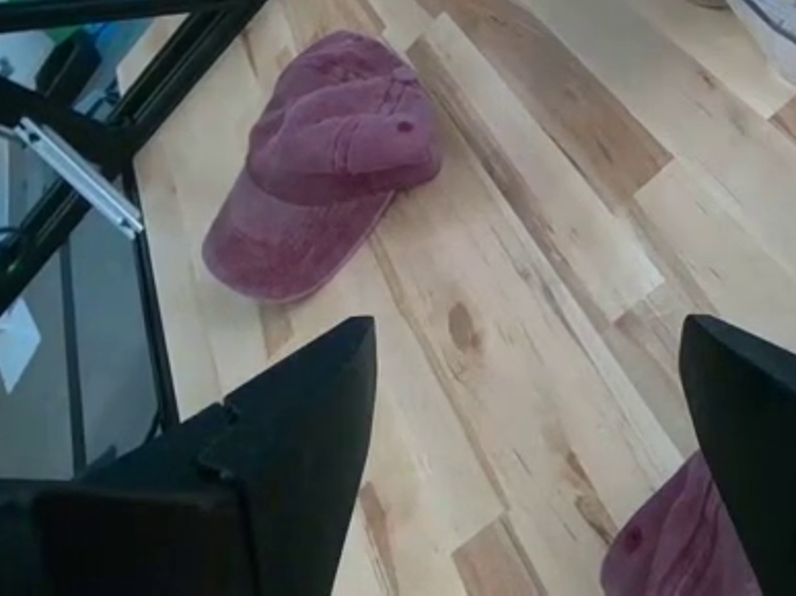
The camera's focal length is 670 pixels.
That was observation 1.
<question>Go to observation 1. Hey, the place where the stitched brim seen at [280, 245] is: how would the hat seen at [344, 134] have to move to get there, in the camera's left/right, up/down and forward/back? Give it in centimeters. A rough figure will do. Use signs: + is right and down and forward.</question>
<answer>-5, 7, 4</answer>
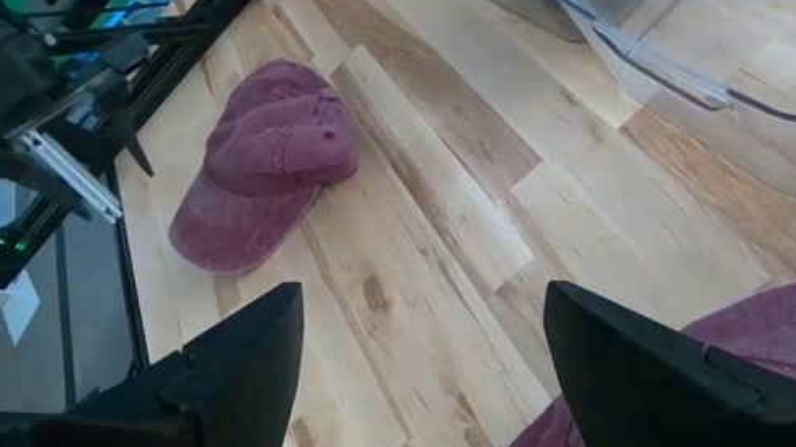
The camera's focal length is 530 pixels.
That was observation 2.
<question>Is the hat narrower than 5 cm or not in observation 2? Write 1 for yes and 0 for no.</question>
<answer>0</answer>
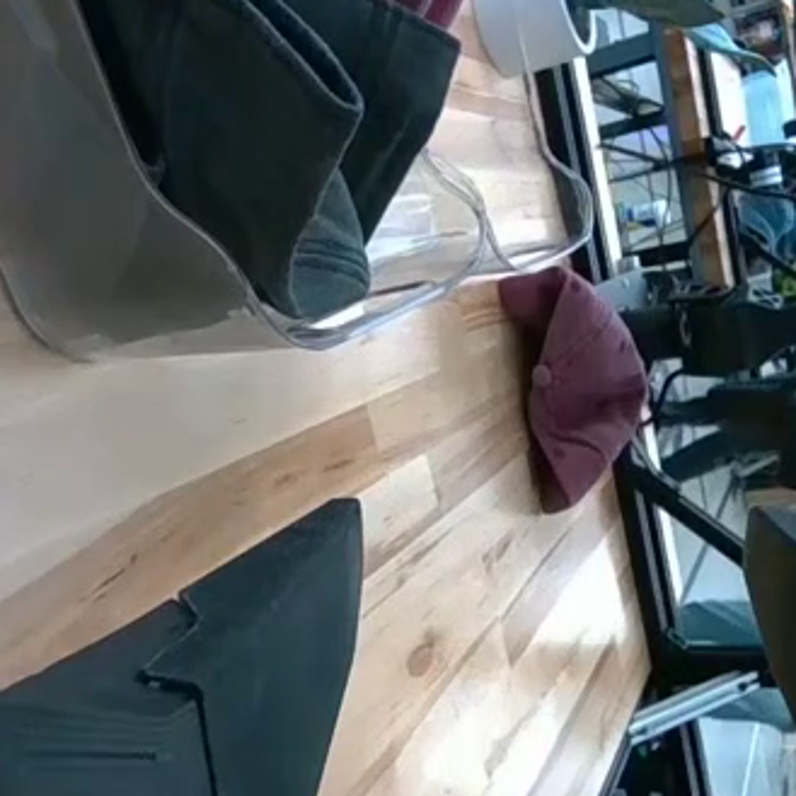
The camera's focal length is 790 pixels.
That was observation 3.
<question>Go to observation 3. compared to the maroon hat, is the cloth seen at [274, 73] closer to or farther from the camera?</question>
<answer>closer</answer>
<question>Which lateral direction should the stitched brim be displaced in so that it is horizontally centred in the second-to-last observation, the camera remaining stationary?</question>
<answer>right</answer>
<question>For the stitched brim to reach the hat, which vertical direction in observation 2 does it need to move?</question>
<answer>up</answer>
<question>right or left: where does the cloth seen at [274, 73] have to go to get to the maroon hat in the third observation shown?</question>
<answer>right</answer>
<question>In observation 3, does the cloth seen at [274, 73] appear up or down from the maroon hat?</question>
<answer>up</answer>
